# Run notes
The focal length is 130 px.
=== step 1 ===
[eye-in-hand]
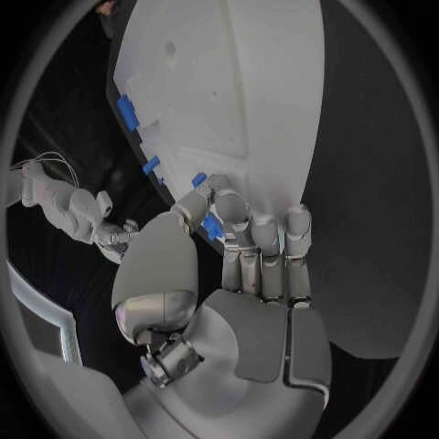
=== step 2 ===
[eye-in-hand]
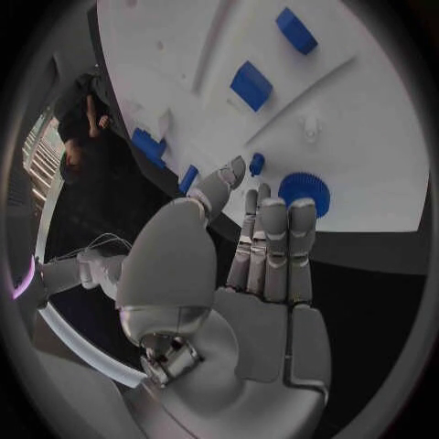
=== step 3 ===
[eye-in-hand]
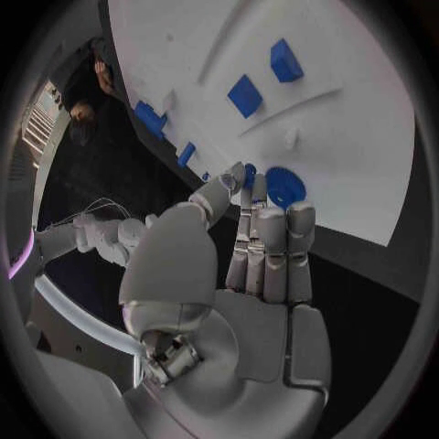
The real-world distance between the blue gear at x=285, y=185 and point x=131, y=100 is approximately 35 centimetres.
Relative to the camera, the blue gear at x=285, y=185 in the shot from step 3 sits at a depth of 14 centimetres.
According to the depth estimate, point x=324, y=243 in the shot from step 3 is 21 centimetres from the camera.
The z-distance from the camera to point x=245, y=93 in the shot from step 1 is 6 centimetres.
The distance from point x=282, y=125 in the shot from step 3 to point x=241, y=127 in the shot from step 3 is 4 centimetres.
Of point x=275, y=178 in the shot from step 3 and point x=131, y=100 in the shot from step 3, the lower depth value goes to point x=275, y=178 in the shot from step 3.
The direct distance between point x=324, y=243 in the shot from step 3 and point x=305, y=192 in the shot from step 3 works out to 16 centimetres.
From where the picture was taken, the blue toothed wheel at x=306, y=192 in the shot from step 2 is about 11 centimetres away.
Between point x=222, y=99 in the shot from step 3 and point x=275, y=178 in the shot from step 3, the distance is 9 centimetres.
